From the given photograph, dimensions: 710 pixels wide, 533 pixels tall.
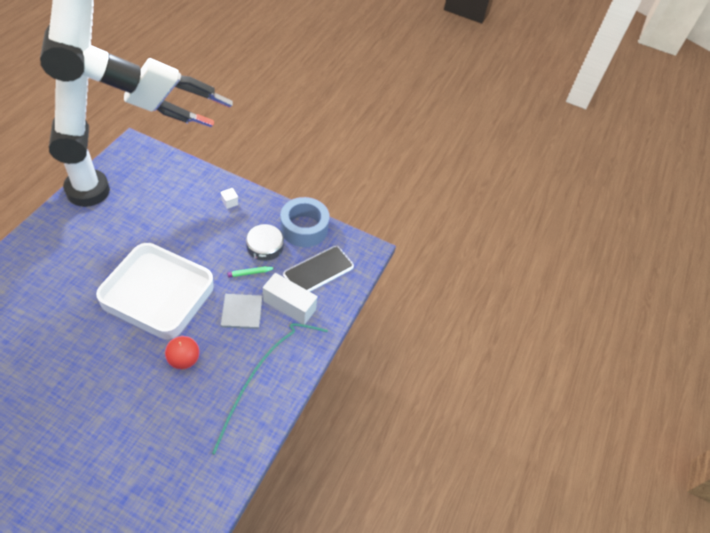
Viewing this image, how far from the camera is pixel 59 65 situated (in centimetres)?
112.0

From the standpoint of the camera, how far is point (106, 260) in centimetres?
134.4

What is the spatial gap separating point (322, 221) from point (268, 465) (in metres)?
0.56

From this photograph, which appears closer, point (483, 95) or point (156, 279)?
point (156, 279)

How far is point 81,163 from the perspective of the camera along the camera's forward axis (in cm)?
134.7

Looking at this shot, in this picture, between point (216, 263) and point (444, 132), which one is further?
point (444, 132)

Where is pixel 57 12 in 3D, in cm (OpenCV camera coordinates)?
(-51.9, -44.1, 106.6)

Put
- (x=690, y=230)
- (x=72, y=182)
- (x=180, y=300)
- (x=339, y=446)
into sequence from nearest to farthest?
(x=180, y=300)
(x=72, y=182)
(x=339, y=446)
(x=690, y=230)

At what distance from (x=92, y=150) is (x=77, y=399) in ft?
4.83

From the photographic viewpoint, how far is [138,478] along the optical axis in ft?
3.54

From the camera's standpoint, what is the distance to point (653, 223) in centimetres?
244.2

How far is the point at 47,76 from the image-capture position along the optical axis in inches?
101.56

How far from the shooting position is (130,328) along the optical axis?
4.111 ft

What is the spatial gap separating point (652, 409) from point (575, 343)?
12.07 inches

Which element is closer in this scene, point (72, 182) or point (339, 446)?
point (72, 182)

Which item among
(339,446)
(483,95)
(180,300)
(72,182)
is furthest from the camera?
(483,95)

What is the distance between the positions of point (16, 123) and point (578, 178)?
227.1cm

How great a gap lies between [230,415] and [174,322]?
0.794ft

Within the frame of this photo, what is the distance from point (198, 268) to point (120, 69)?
42.5 centimetres

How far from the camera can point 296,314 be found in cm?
128.6

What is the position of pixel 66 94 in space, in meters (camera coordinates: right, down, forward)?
(-0.566, -0.336, 1.199)

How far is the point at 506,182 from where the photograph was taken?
2492mm

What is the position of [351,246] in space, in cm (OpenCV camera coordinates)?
(-0.7, -4.7, 143.9)
